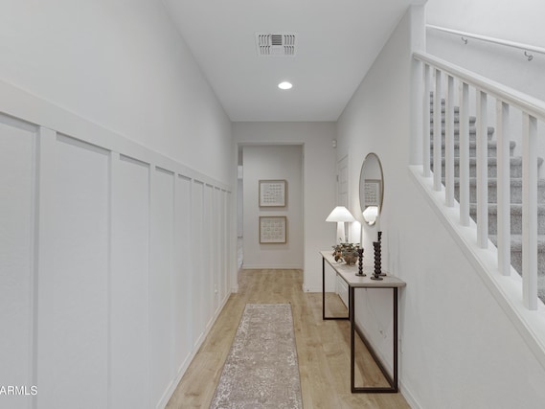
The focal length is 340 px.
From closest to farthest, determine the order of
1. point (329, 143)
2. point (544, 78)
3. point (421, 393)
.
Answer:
1. point (421, 393)
2. point (544, 78)
3. point (329, 143)

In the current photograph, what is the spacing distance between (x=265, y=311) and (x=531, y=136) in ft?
11.4

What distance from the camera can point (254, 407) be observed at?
2.13m

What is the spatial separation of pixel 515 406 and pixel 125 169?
1.82 meters

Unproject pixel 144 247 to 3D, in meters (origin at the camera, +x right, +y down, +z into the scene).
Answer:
(-0.67, 0.22, 1.79)

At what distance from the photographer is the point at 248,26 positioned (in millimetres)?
2439

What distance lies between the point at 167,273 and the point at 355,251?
5.91 ft

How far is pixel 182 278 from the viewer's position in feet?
8.18

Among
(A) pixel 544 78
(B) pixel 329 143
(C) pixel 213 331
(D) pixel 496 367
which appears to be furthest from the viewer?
(B) pixel 329 143

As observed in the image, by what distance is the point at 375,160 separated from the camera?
9.85ft

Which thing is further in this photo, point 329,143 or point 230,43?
point 329,143

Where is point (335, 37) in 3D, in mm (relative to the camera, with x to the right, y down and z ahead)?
(483, -1270, 2604)

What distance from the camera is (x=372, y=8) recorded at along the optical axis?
2212mm

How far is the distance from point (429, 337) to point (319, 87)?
271 cm

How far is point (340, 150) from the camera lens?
480 cm

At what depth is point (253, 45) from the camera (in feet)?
8.93

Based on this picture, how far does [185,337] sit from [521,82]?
127 inches

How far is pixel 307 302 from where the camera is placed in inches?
180

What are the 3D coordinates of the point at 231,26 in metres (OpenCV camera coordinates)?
(-0.29, -1.26, 2.43)

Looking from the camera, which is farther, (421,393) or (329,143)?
(329,143)

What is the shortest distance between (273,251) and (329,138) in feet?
9.53

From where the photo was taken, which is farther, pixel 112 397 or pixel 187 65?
pixel 187 65

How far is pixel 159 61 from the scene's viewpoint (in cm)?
207
